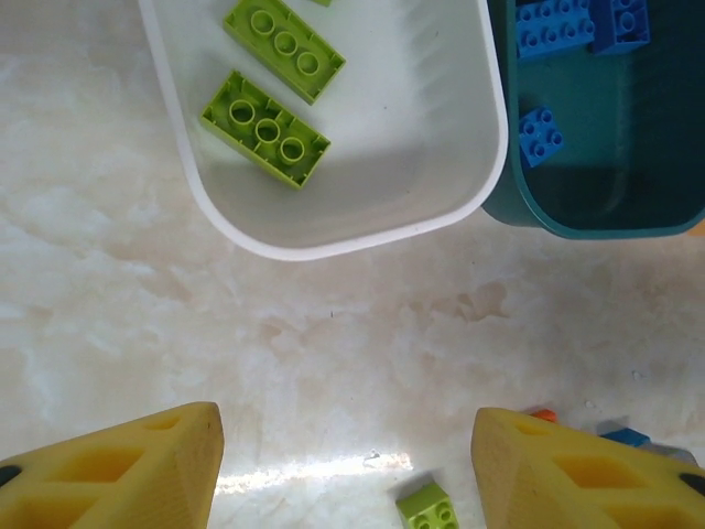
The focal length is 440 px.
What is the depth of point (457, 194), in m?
0.236
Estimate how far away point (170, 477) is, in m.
0.068
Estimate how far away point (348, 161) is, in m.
0.267
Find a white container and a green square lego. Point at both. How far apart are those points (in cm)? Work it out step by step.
White container: pixel (412, 116), depth ≈ 27.7 cm
Green square lego: pixel (426, 509), depth ≈ 27.6 cm
Difference across the image ≈ 25.2 cm
Depth difference = 27.7 − 27.6 = 0.1 cm
Straight-line distance = √(difference across the image² + depth difference²) = √(25.2² + 0.1²) = 25.2 cm
